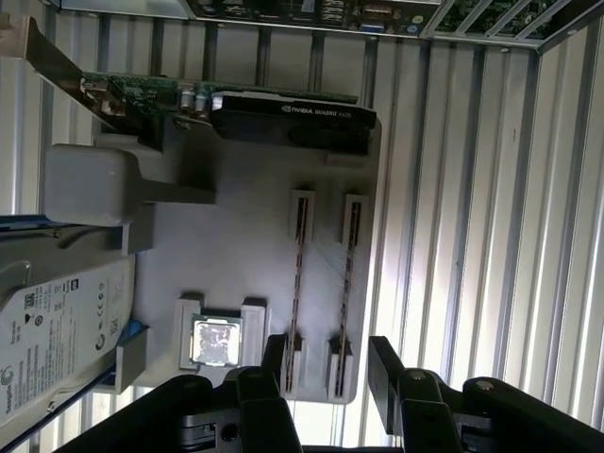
Question: Of the silver hard drive seen at [46, 322] and the square processor chip seen at [214, 339], which sits deeper in the scene?
Answer: the square processor chip

Question: Of the expansion card seen at [283, 117] and the grey holder seen at [245, 236], which sits deeper in the scene?
Answer: the grey holder

Question: Of the ram seen at [298, 274] and the surface at [173, 382], which sits deeper in the scene?
Answer: the ram seen at [298, 274]

Question: Of the surface at [40, 175] and the surface at [274, 427], which sits deeper in the scene?
Answer: the surface at [40, 175]

Question: Of the surface at [257, 422] and the surface at [340, 157], which sits deeper in the scene?
Answer: the surface at [340, 157]

